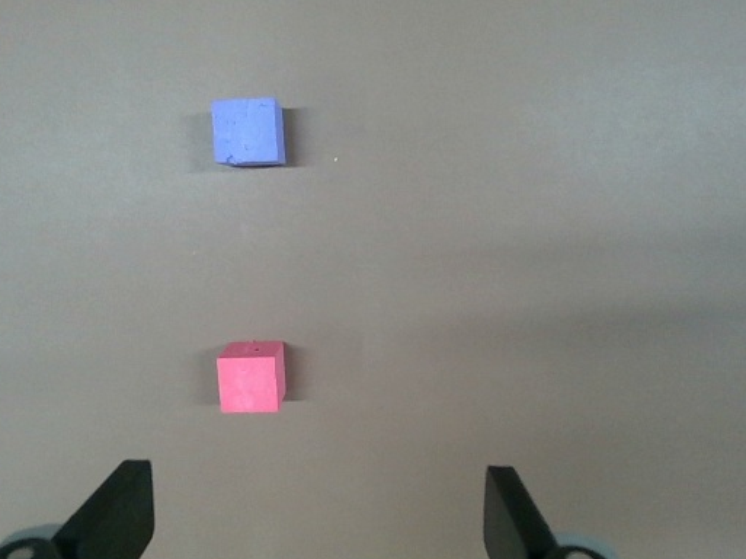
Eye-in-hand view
the on-screen vertical direction for getting the pinkish-red cube seen at (250, 376) to the purple-blue cube seen at (246, 130) is up
Direction to move the gripper sideways, away from the purple-blue cube seen at (246, 130): right.
Best lateral move for the gripper to clear the pinkish-red cube seen at (250, 376): right.
